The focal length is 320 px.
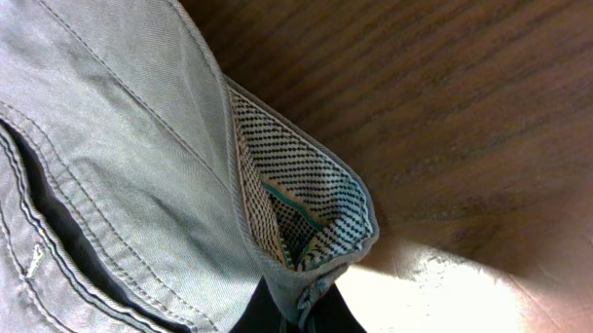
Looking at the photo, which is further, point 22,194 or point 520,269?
point 22,194

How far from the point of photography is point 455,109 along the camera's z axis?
0.08m

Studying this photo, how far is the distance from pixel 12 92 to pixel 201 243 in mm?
105

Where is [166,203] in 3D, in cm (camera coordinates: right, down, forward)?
(-4.9, 1.4, 11.9)

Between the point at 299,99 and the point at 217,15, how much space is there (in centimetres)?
3.7

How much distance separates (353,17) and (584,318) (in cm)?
10.2

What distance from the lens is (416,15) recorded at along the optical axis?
0.261ft

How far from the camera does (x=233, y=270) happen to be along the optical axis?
0.12 meters

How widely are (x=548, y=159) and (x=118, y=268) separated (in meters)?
0.15

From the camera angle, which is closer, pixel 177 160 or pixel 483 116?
pixel 483 116

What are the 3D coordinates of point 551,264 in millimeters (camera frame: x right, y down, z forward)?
(68, 26, 84)

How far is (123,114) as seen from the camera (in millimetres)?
115

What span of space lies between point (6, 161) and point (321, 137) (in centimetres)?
14.8

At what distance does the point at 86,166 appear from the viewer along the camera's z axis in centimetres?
12.9

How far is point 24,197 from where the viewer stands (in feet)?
0.46

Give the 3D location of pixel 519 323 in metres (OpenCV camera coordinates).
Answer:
(0.064, 0.045, 0.091)

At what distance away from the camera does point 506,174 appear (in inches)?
3.23

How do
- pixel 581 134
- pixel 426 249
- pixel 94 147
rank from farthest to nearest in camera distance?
pixel 94 147 > pixel 426 249 > pixel 581 134

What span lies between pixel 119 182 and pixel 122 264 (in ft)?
0.11

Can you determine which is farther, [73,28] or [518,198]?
[73,28]

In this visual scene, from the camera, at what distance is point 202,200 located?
11.3 centimetres

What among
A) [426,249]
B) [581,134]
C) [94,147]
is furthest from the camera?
[94,147]

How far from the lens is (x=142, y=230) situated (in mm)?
126
